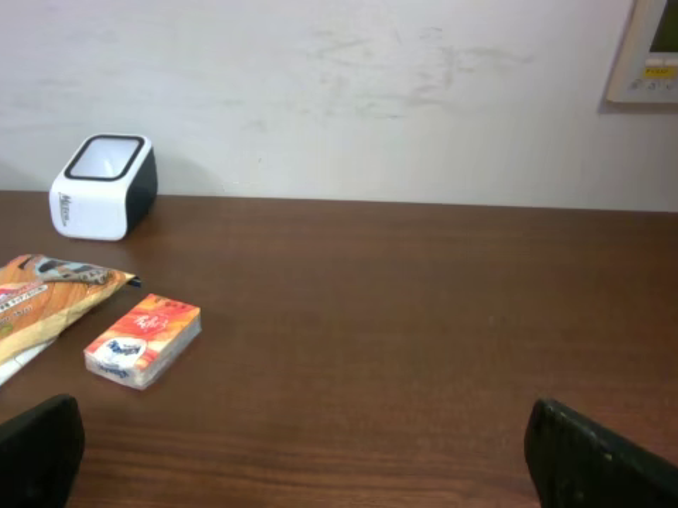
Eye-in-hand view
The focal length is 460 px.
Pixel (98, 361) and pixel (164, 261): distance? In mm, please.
Approx. 175 mm
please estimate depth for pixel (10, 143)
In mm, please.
Approx. 586 mm
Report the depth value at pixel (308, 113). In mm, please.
Approx. 583 mm
